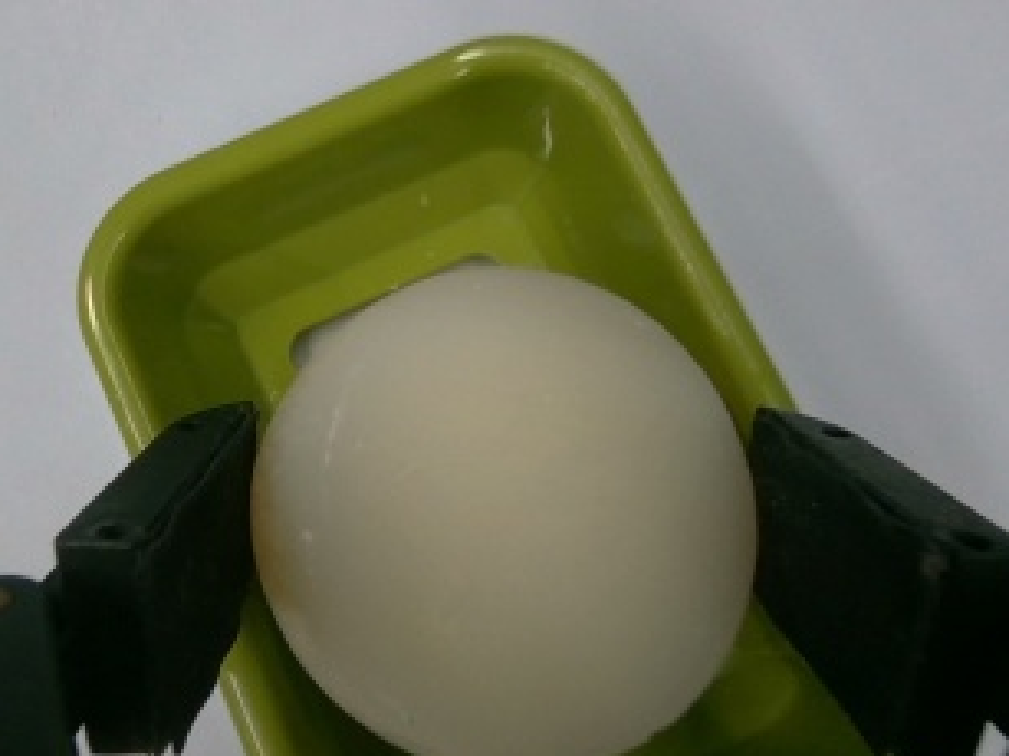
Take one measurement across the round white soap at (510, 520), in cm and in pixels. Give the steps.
Actual span ≈ 5.6 cm
Edge pixels: (254, 520), (750, 520)
Apparent span = 750 - 254 = 496 px
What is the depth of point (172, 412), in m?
0.11
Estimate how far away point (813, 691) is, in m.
0.11
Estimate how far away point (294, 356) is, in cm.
13.4
